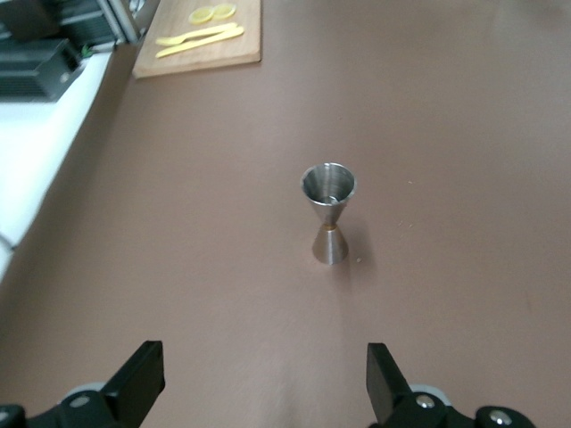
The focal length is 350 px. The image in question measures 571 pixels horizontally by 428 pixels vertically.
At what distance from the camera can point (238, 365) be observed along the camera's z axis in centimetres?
33.1

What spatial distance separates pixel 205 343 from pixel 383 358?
0.845 ft

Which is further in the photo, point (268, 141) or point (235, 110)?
point (235, 110)

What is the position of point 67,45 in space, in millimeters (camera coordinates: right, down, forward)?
(-428, -334, 662)

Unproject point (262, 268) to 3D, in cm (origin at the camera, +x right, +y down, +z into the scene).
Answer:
(-2.9, 5.7, 38.9)

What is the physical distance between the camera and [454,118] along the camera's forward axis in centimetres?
49.4

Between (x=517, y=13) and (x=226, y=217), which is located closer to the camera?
(x=226, y=217)

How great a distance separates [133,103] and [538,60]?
0.677 m

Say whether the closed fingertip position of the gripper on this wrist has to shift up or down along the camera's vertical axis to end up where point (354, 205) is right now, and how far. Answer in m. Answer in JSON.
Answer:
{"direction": "up", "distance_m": 0.078}

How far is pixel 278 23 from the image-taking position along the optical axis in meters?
0.713

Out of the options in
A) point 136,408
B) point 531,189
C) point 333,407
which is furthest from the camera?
point 531,189

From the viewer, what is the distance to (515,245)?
37.0cm

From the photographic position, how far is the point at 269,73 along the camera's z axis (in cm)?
61.1

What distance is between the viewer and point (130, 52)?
2.338 ft

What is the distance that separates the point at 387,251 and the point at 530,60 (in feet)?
1.431

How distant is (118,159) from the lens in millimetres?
526

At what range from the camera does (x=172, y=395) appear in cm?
32.2

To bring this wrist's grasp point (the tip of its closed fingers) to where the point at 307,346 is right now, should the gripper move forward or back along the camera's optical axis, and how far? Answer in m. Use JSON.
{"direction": "forward", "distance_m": 0.170}

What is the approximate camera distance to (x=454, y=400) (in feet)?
0.963

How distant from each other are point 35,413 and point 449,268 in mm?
432

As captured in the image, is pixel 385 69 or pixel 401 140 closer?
pixel 401 140

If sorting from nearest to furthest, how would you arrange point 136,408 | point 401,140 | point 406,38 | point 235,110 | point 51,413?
point 51,413
point 136,408
point 401,140
point 235,110
point 406,38

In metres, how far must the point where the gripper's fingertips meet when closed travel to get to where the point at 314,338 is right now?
0.186

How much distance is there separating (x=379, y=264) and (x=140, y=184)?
1.125 ft

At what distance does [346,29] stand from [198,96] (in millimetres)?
320

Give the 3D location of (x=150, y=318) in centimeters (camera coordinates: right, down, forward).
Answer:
(-14.8, 10.8, 36.9)

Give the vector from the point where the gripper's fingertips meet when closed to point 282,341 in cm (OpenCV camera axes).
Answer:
(0.4, 6.0, 17.5)
